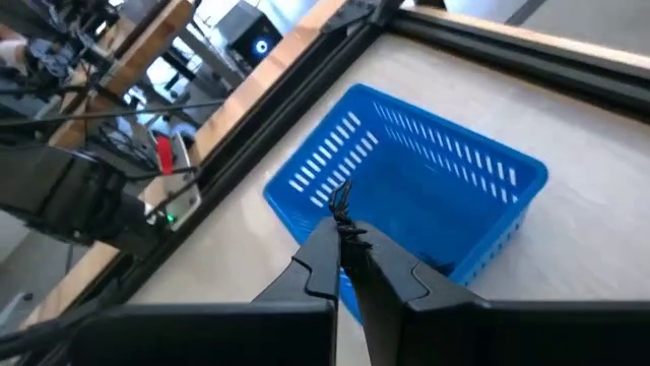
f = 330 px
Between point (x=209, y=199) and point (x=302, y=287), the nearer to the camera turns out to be point (x=302, y=287).
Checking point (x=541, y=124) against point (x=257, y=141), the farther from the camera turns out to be point (x=257, y=141).
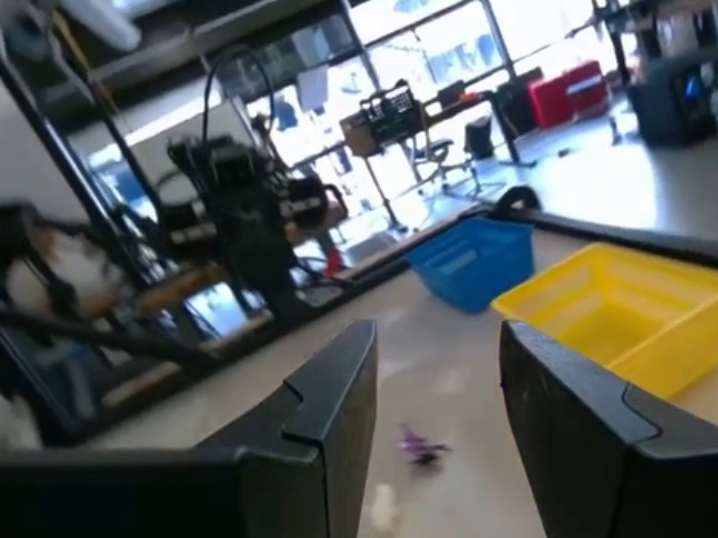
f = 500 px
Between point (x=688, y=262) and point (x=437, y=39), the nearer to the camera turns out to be point (x=688, y=262).
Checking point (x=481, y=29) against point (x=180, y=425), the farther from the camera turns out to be point (x=481, y=29).
